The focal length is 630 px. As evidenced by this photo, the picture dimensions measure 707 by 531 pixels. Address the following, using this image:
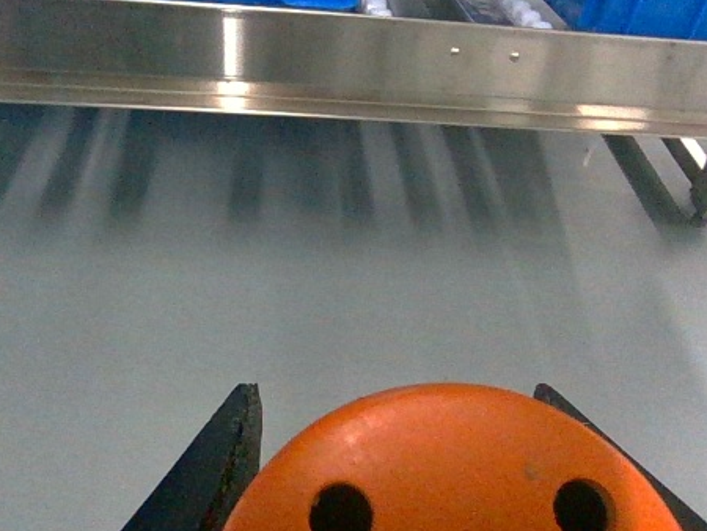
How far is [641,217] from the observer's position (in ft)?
3.292

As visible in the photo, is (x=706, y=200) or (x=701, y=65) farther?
(x=706, y=200)

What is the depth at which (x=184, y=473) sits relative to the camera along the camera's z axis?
0.075m

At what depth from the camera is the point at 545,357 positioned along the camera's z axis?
0.803 metres

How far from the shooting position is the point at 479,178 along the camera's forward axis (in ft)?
3.367

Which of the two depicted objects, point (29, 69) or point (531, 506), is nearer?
point (531, 506)

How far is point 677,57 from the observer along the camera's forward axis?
24.37 inches

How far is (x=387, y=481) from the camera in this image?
0.064m

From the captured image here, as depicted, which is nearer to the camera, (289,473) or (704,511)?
(289,473)

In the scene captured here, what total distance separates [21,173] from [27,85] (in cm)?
39.1

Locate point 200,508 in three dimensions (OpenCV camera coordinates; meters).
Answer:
(-0.017, 0.027, 0.068)

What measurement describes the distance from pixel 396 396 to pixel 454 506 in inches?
0.51

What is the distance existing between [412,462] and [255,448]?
2.4 centimetres

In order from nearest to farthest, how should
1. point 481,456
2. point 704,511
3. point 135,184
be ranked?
point 481,456 → point 704,511 → point 135,184

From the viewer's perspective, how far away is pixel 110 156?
3.168ft

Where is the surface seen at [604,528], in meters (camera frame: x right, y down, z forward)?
(0.027, 0.029, 0.070)

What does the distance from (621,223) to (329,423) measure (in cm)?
101.0

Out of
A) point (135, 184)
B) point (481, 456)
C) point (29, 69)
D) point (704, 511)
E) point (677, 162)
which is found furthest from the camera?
point (677, 162)

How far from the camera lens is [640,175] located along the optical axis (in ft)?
3.537

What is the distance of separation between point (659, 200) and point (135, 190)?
828 mm

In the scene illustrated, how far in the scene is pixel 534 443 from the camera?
0.069 metres

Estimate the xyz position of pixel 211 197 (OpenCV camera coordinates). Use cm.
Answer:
(-21.3, -10.1, 92.8)

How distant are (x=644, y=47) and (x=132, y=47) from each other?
0.481 metres
